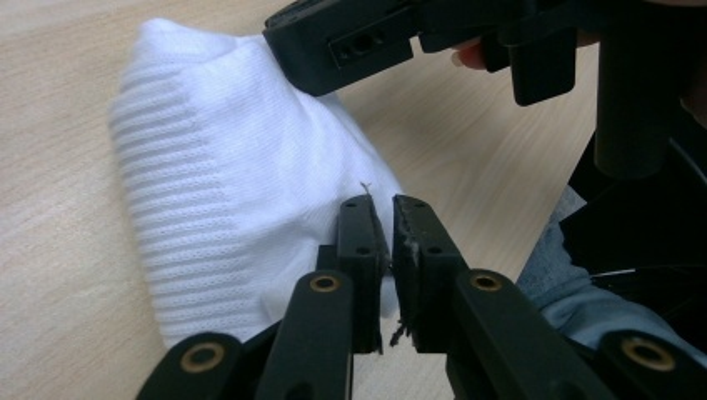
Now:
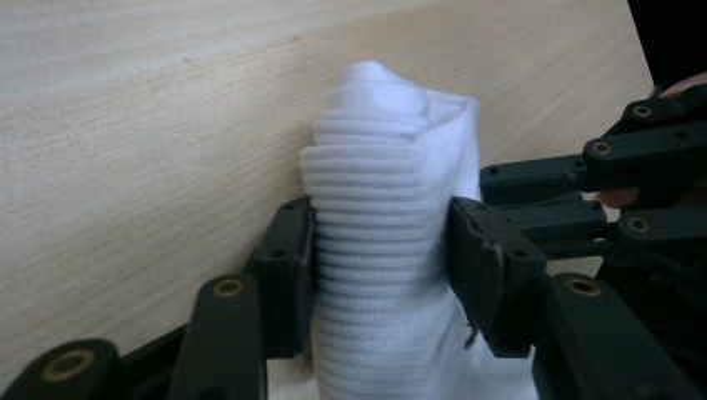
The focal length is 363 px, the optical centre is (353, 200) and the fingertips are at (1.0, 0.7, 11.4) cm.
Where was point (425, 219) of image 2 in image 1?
[213, 148]
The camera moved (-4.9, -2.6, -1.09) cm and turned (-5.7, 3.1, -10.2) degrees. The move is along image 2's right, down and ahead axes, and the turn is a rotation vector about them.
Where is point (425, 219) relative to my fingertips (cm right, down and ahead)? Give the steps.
Same point in image 1: (213, 148)
Lens distortion: small
Without the rotation = (213, 148) rotated by (5.7, -3.1, 10.2) degrees = (202, 82)
Shift in x = 202 - 425 = -223 px
Pixels from centre = 202 - 353 = -151 px
Depth = (focal length * move right - pixels from centre * move ahead) / shift = (363 * (-4.9) - (-151) * (-1.09)) / (-223) = (-1778.7 - 164.59) / (-223) = -1943.29 / (-223) = 8.7 cm
Right of the camera = (x - centre x) * depth / focal length = (425 - 353) * 8.7 / 363 = 1.7 cm
Down from the camera = (y - centre y) * depth / focal length = (219 - 200) * 8.7 / 363 = 0.5 cm
Offset = (right, down, depth) - fingertips = (1.7, 0.5, 8.7) - (1.0, 0.7, 11.4) = (0.7, -0.2, -2.7) cm
Is that point where the fingertips would close? maybe
